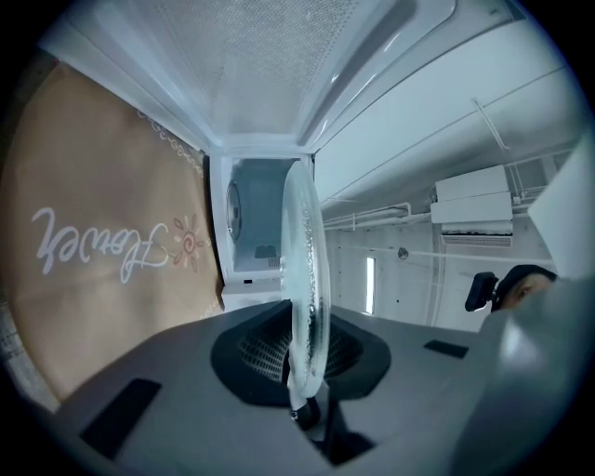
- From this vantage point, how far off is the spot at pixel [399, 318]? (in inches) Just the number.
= 97.4
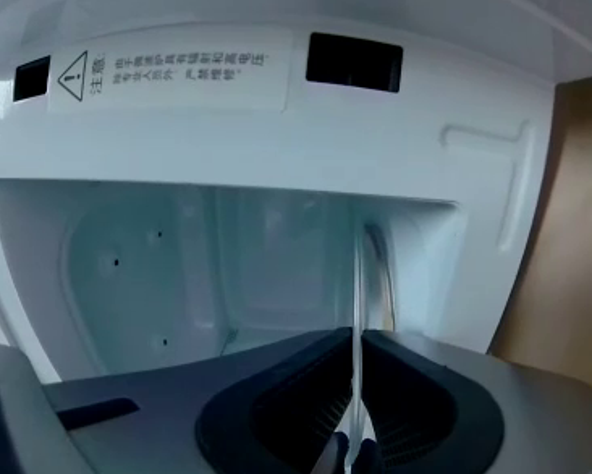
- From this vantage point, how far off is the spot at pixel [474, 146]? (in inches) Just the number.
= 2.0
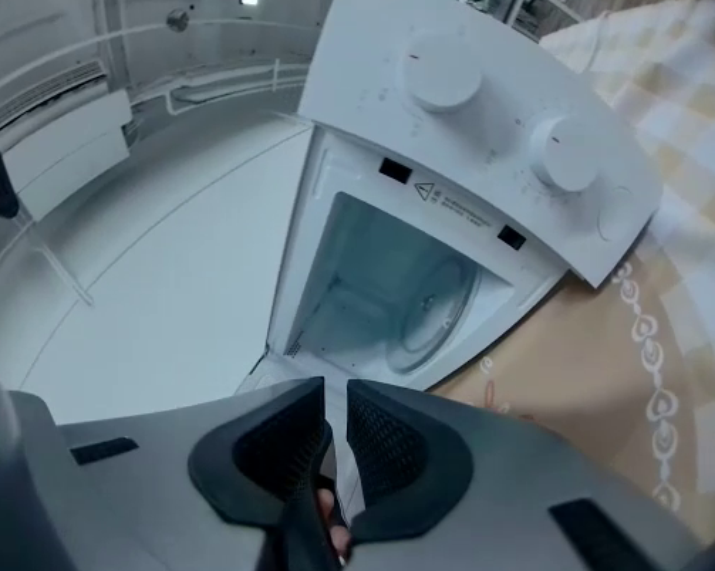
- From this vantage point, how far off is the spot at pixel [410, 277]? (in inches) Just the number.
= 19.0
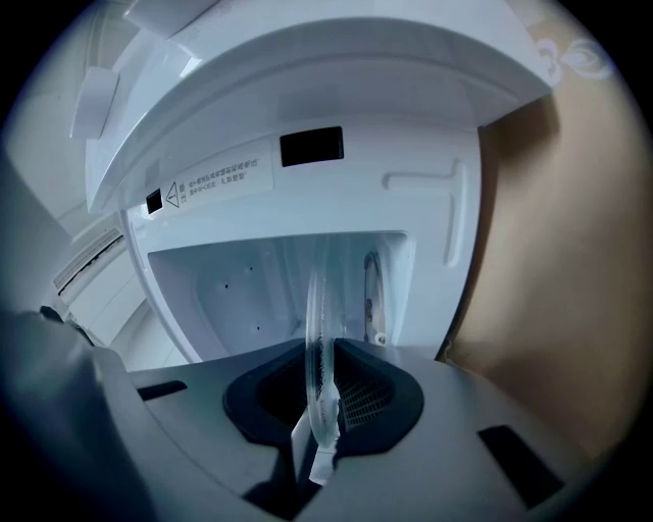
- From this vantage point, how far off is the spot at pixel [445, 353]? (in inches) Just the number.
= 3.3
